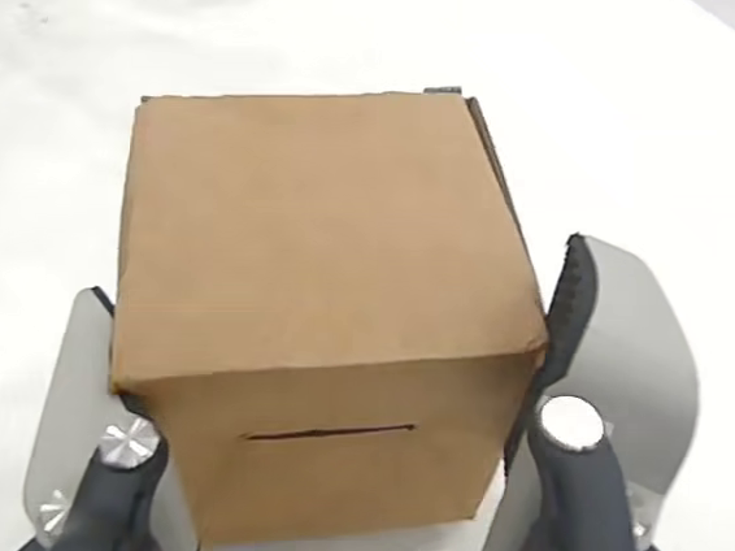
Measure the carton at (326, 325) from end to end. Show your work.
Physical size ≈ 10.4 cm
Edges: (323, 95), (330, 534)
Size in the image = √((330 - 323)² + (534 - 95)²) = 439 px
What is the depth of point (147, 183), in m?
0.128
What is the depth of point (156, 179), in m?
0.129
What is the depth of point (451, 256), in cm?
11.8
